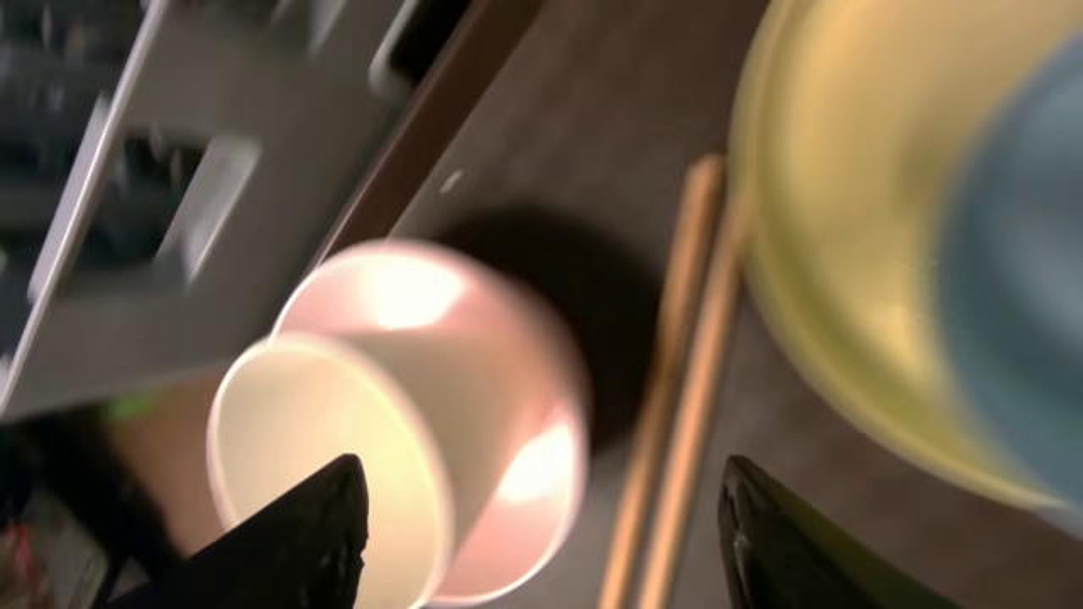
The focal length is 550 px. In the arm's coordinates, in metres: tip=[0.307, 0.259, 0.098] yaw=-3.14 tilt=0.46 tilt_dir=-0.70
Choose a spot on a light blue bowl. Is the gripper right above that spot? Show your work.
Light blue bowl: at (1009, 268)
Going straight down, the gripper lands at: (644, 364)
Gap right in the image ≈ 0.100 m
Gap up in the image ≈ 0.037 m
Image right, in the arm's axes = (cos(yaw), sin(yaw)) = (cos(-3.14), sin(-3.14)) = (-1.000, -0.002)
Image up, in the arm's axes = (-sin(yaw), cos(yaw)) = (0.002, -1.000)
Move = gap right × image right + gap up × image up = 0.100 × (-1.000, -0.002) + 0.037 × (0.002, -1.000) = (-0.100, -0.037) m
New position = tip + move = (0.307, 0.259) + (-0.100, -0.037) = (0.207, 0.222) m
Length of the move = √((-0.100)² + (-0.037)²) = 0.107 m
Lined up (within 0.02 m)? 0.107 ≥ 0.02, so no
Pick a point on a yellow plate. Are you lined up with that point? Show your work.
Yellow plate: at (882, 76)
Going straight down, the gripper lands at: (644, 364)
Gap right in the image ≈ 0.064 m
Gap up in the image ≈ 0.090 m
Image right, in the arm's axes = (cos(yaw), sin(yaw)) = (cos(-3.14), sin(-3.14)) = (-1.000, -0.002)
Image up, in the arm's axes = (-sin(yaw), cos(yaw)) = (0.002, -1.000)
Move = gap right × image right + gap up × image up = 0.064 × (-1.000, -0.002) + 0.090 × (0.002, -1.000) = (-0.064, -0.090) m
New position = tip + move = (0.307, 0.259) + (-0.064, -0.090) = (0.243, 0.169) m
Length of the move = √((-0.064)² + (-0.090)²) = 0.110 m
Lined up (within 0.02 m)? 0.110 ≥ 0.02, so no
